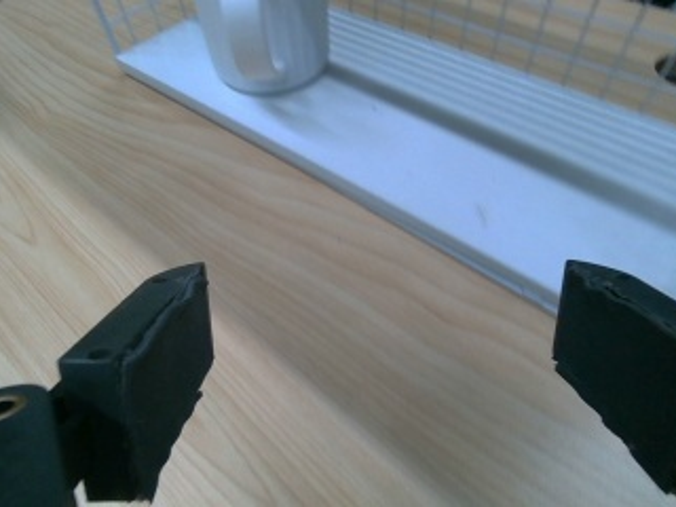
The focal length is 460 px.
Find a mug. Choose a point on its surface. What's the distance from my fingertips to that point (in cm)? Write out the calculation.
Where the fingertips would meet: at (379, 279), depth ~ 11.2 cm
Mug: at (267, 43), depth ~ 27.1 cm
Ahead = object depth - fingertip depth = 27.1 - 11.2 = 15.9 cm
Right of the fingertips ~ -5.4 cm
Down from the fingertips ~ -13.1 cm
Total distance = sqrt(ahead**2 + right**2 + down**2) = sqrt(15.9**2 + (-5.4)**2 + (-13.1)**2) = 21.3 cm
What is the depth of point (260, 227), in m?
0.26
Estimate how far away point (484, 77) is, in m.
0.31
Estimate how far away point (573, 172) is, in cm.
25.9
